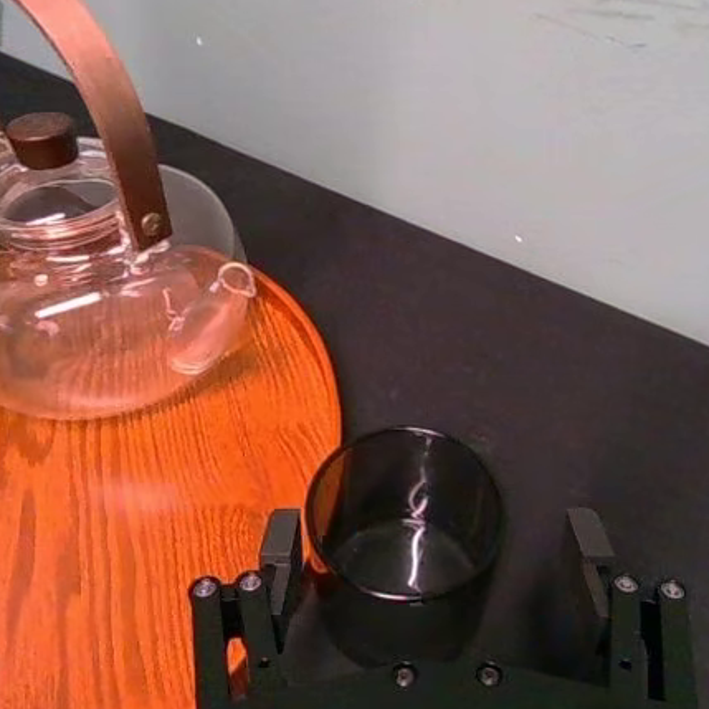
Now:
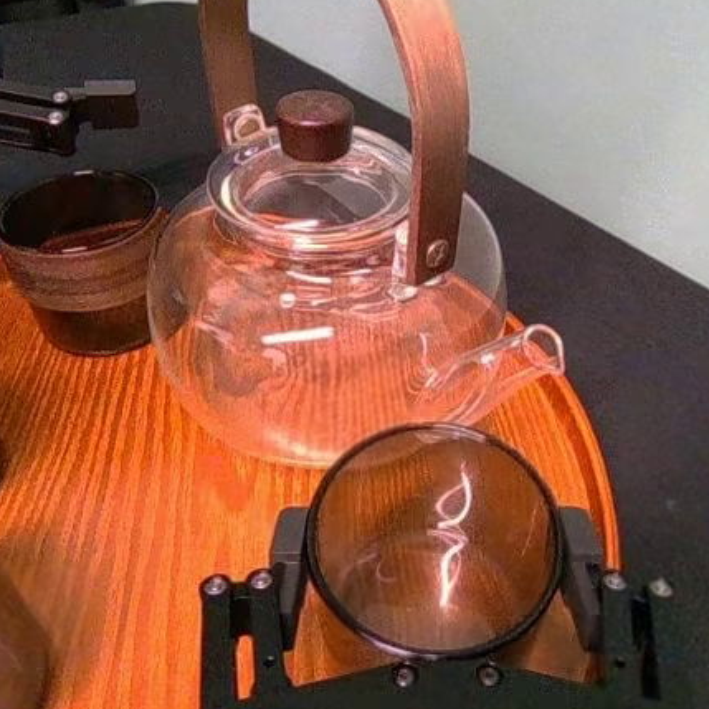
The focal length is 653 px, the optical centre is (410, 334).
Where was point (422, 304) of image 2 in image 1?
[158, 267]
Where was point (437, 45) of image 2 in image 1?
[103, 68]
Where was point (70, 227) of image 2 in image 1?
out of view
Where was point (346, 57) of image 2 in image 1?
hidden
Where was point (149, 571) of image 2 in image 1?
out of view
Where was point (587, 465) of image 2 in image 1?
[325, 376]
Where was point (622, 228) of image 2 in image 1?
[368, 197]
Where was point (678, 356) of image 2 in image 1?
[408, 288]
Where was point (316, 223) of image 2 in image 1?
[61, 217]
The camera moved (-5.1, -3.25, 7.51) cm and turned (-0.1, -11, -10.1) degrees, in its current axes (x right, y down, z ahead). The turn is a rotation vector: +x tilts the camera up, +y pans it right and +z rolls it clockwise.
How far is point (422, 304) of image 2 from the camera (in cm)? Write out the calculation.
Same point in image 1: (158, 267)
Lens distortion: small
With the camera's turn undone = (158, 267) rotated by (0.1, 11, 10.1) degrees = (308, 239)
Parallax in x = 308 − 422 = -114 px
Pixels from centre = 308 − 410 = -102 px
Depth = (focal length × move right − pixels from centre × move ahead) / parallax = (653 × (-5.1) − (-102) × 7.51) / (-114) = (-3330.3 − (-766.02)) / (-114) = -2564.28 / (-114) = 22.5 cm
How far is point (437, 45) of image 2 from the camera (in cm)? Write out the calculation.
Same point in image 1: (103, 68)
Lens distortion: small
With the camera's turn undone = (103, 68) rotated by (0.1, 11, 10.1) degrees = (291, 47)
Parallax in x = 291 − 437 = -146 px
Pixels from centre = 291 − 410 = -119 px
Depth = (focal length × move right − pixels from centre × move ahead) / parallax = (653 × (-5.1) − (-119) × 7.51) / (-146) = (-3330.3 − (-893.69)) / (-146) = -2436.61 / (-146) = 16.7 cm
